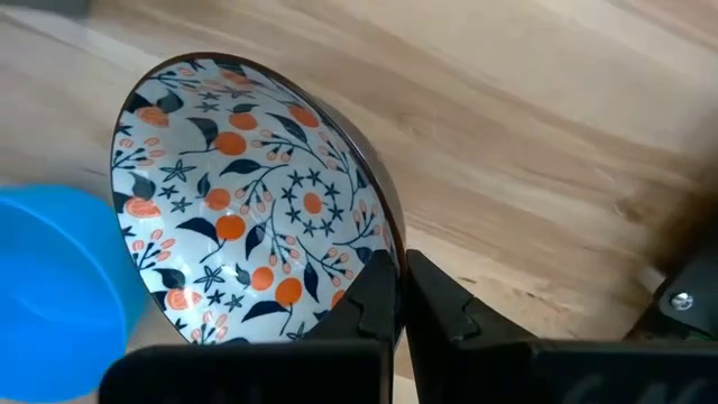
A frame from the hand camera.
Seen from the camera, of point [364, 145] and the floral mini bowl at [241, 219] the further one is point [364, 145].
Between point [238, 125] and point [506, 274], the one closer to the camera is point [238, 125].
The straight-line distance between point [7, 175] and the floral mini bowl at [241, 219] is 155 mm.
Point [165, 336] sits 235 mm from the camera.
